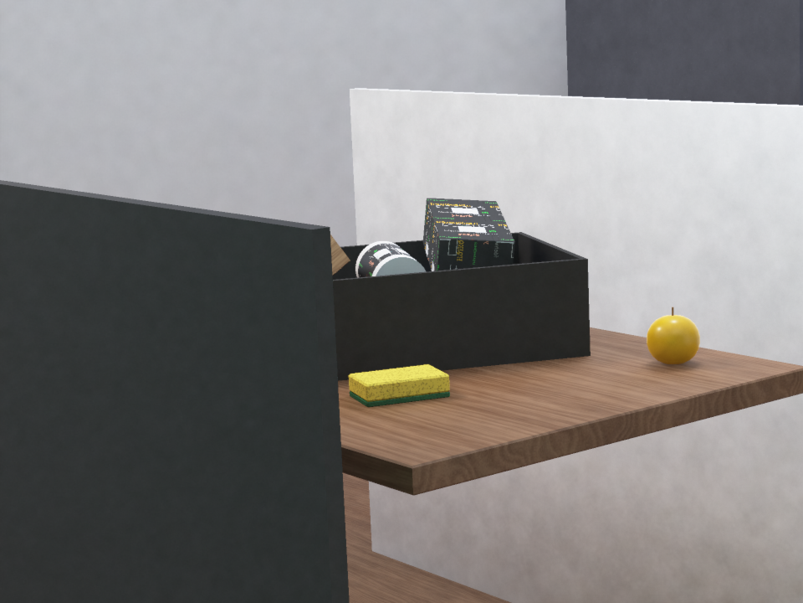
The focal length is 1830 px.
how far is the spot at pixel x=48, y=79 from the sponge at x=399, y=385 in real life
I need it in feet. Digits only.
12.0

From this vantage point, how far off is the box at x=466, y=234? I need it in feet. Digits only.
7.3

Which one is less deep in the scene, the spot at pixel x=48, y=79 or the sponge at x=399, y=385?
sponge at x=399, y=385

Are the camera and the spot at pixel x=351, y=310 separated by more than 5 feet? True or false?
true

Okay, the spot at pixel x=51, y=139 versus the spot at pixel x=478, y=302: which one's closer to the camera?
spot at pixel x=478, y=302

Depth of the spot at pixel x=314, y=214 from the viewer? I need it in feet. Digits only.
17.8

